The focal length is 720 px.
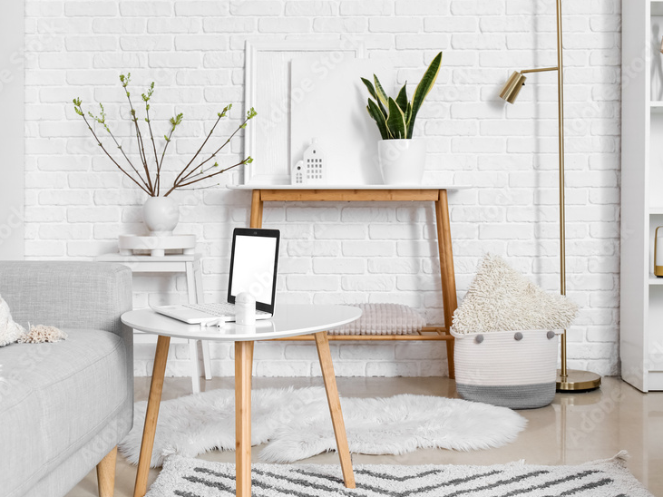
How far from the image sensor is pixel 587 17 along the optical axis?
10.7 ft

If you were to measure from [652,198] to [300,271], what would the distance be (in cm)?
162

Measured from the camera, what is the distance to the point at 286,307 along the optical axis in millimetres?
1880

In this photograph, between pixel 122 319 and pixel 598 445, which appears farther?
pixel 598 445

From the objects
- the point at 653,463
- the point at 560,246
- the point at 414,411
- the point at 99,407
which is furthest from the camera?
the point at 560,246

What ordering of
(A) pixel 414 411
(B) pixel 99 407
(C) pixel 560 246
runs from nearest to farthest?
(B) pixel 99 407, (A) pixel 414 411, (C) pixel 560 246

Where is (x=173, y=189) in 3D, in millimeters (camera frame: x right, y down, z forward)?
(-692, -260, 3212)

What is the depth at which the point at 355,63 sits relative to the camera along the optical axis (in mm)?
3291

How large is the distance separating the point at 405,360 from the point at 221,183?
46.4 inches

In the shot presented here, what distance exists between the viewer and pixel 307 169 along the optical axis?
3162mm

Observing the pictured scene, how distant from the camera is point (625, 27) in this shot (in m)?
3.18

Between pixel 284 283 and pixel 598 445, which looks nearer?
pixel 598 445

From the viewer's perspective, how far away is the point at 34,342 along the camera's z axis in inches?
64.1

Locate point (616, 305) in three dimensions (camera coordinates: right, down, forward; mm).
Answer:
(1313, 261, 3271)

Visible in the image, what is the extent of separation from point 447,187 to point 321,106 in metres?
0.73

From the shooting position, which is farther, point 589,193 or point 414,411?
point 589,193

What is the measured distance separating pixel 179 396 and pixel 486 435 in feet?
4.23

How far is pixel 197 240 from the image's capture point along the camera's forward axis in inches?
132

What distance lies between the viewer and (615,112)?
3254 mm

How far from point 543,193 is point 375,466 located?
176cm

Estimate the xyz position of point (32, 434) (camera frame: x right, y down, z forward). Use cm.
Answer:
(-53, 33, 130)

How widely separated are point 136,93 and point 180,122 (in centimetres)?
25

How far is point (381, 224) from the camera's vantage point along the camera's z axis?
3336 millimetres
